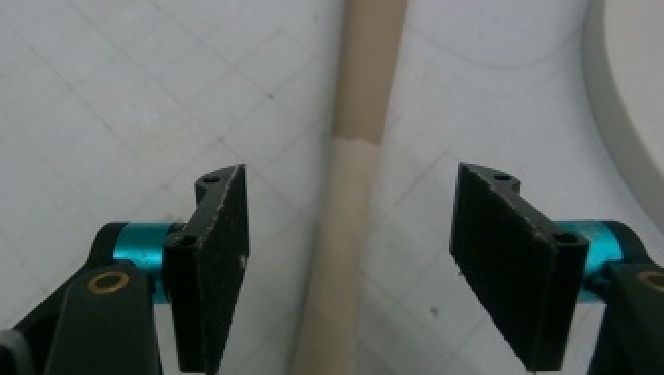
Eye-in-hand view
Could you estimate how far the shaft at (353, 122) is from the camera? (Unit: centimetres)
14.7

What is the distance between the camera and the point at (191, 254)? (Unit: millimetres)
67

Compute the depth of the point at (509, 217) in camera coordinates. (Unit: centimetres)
8.0

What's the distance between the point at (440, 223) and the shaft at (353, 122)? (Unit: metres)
0.043

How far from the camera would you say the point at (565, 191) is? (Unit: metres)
0.140

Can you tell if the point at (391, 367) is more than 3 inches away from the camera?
Yes

